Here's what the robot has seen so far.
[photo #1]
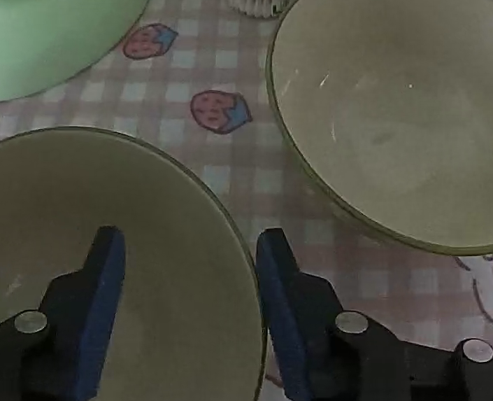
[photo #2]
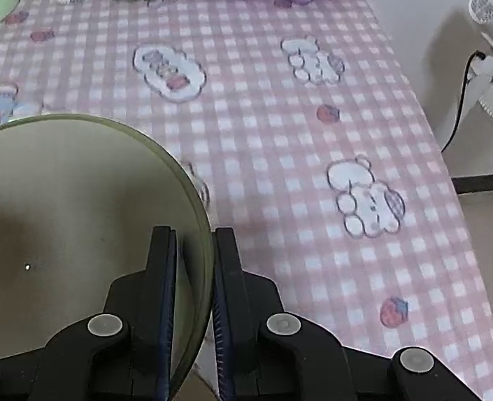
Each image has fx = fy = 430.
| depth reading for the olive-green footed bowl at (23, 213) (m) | 0.14 |
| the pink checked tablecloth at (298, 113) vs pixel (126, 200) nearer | pixel (126, 200) |
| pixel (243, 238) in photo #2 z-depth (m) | 0.33 |
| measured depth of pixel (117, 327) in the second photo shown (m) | 0.08 |
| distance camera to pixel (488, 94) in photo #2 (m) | 0.61 |
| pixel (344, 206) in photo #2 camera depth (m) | 0.36 |
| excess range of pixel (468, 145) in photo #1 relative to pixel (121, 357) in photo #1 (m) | 0.03 |
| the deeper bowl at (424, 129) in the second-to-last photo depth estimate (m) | 0.18 |
